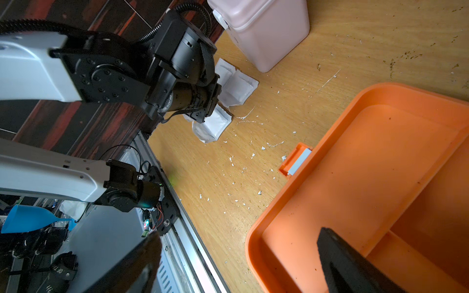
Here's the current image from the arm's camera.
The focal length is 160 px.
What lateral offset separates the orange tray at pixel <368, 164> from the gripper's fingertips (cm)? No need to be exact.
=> right by 13 centimeters
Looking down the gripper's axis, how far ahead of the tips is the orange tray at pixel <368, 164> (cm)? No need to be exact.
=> about 8 centimeters
